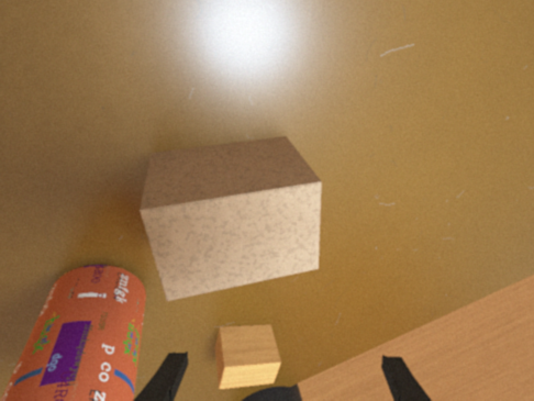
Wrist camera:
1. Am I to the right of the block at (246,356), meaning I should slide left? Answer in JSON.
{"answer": true}
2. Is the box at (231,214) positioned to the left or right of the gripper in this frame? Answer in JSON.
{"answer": "left"}
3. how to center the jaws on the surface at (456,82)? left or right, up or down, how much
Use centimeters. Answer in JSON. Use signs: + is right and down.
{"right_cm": 12.9, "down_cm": -11.0}
